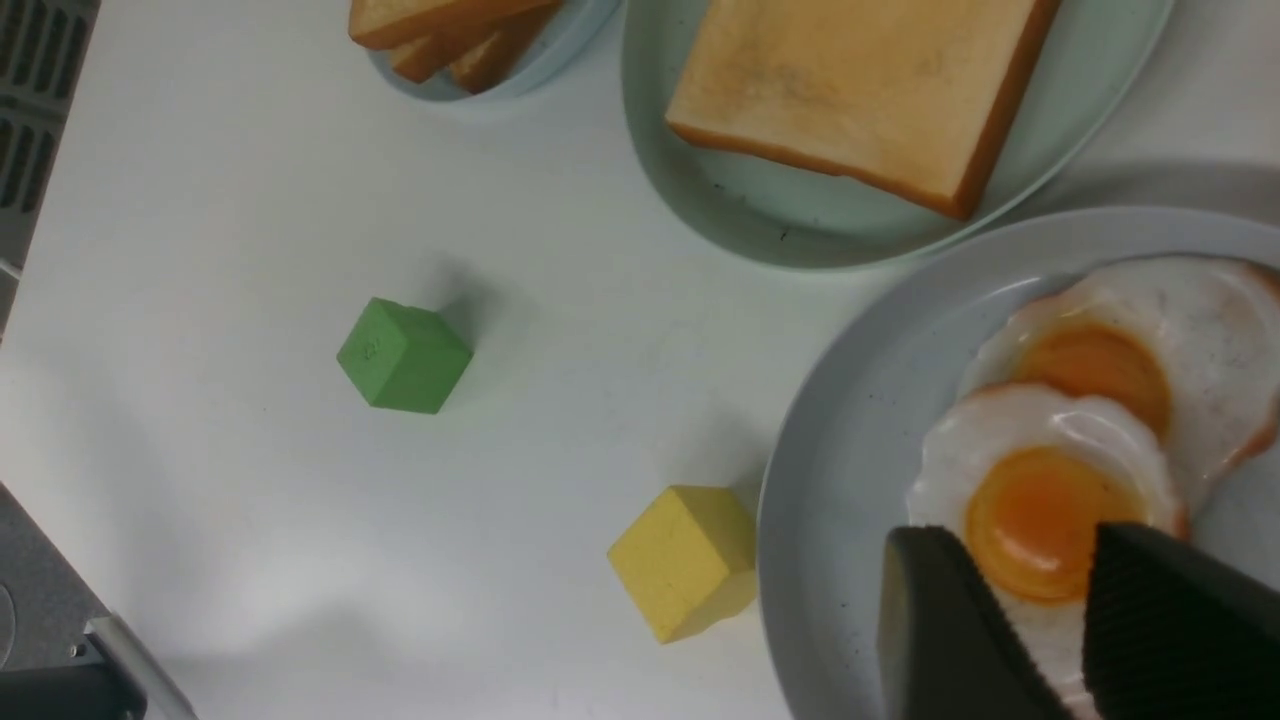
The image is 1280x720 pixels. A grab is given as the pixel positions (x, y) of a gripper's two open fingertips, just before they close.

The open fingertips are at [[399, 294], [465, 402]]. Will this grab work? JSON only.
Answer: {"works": true}

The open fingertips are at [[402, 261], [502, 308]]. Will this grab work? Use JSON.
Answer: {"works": false, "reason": "misses"}

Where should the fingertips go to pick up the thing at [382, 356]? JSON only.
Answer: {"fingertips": [[391, 430], [471, 306]]}

